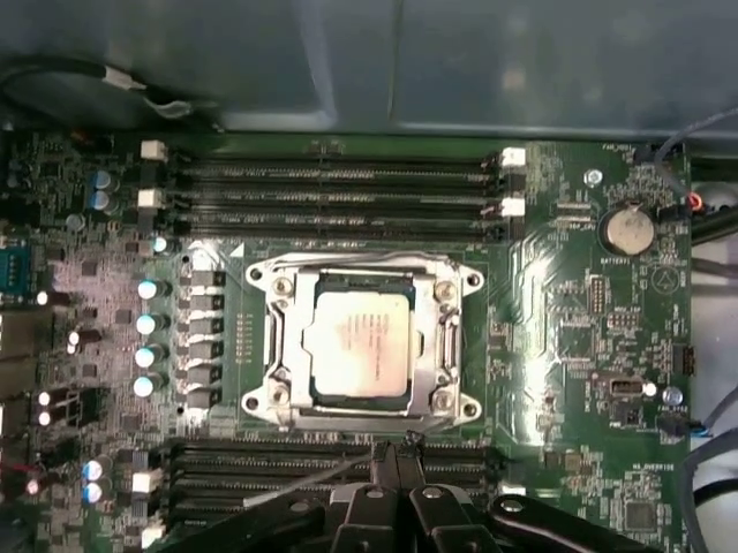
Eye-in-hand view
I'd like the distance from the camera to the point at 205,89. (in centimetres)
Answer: 17.2 centimetres.
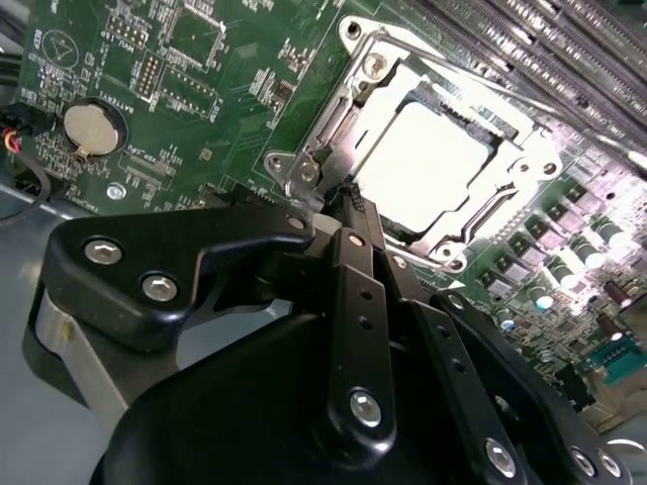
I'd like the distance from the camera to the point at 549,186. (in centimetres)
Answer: 16.5 centimetres.
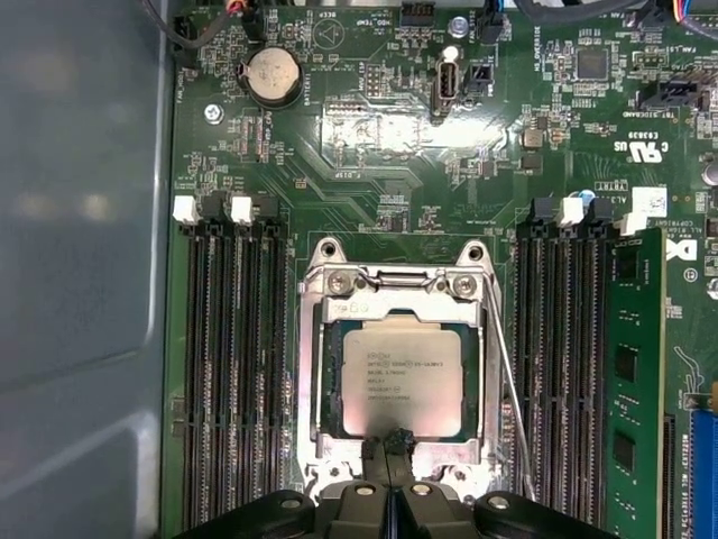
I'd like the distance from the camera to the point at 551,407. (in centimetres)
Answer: 16.6 centimetres.
